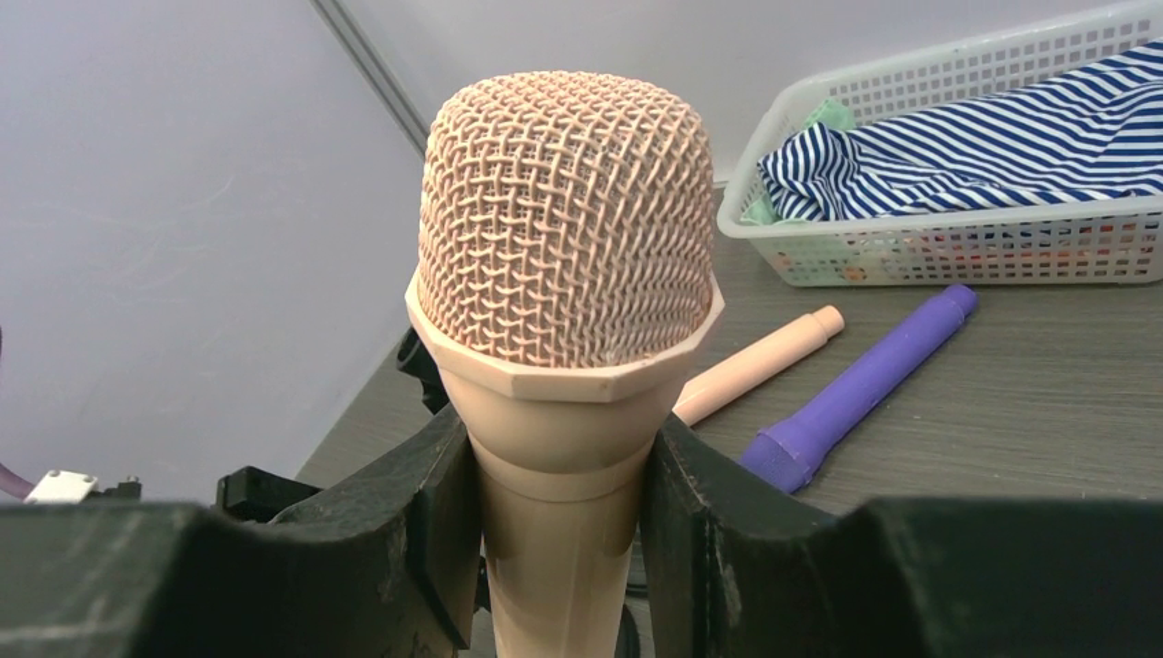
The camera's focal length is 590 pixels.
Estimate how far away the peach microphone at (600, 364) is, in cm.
8.7
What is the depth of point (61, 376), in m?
0.643
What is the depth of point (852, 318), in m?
0.525
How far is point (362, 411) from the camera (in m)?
0.797
